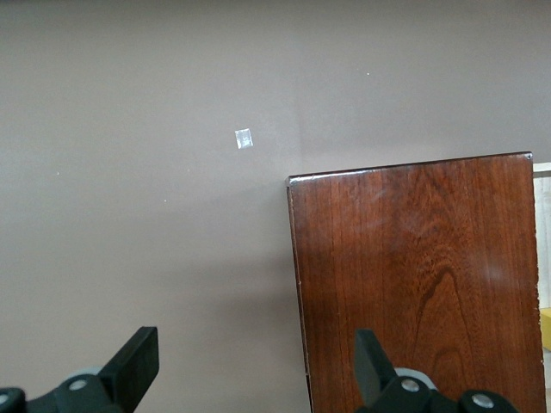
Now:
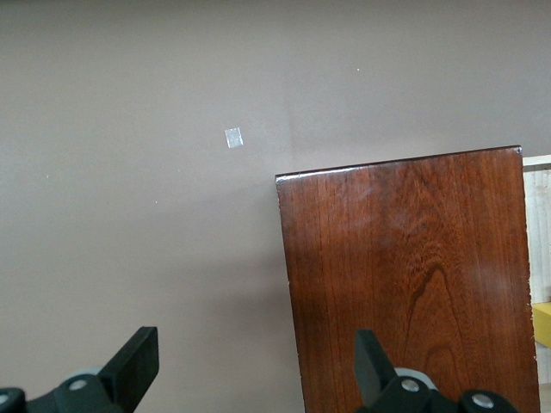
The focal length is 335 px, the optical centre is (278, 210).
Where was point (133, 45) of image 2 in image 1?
[145, 45]
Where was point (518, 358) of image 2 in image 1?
[526, 362]
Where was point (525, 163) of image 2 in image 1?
[535, 169]
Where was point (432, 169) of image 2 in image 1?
[444, 174]
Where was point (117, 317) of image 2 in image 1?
[124, 315]
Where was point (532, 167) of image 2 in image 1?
[540, 173]
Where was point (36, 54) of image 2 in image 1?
[50, 52]
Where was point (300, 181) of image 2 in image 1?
[313, 183]
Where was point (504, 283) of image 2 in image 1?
[513, 287]
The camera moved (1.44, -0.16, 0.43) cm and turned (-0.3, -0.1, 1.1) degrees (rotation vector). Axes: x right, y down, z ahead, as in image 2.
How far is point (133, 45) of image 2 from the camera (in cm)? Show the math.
Match in image 1: (145, 45)
Lens distortion: small
Corrected for the turn = (145, 45) rotated by (0.3, 0.1, -1.1) degrees = (142, 46)
Shift in x = 142 - 133 = 9 px, too small to triangulate
Estimated depth ~ 53.2 cm
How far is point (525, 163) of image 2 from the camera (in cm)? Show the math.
Match in image 1: (535, 169)
Lens distortion: small
Corrected for the turn = (535, 169) rotated by (0.3, 0.1, -1.1) degrees = (535, 162)
Shift in x = 535 - 525 = 10 px
Pixels from centre = 535 - 278 = 257 px
Depth = (focal length * move right - pixels from centre * move ahead) / shift = (335 * 1.44 - 257 * 0.43) / 10 = (482.4 - 110.51) / 10 = 371.89 / 10 = 37.2 cm
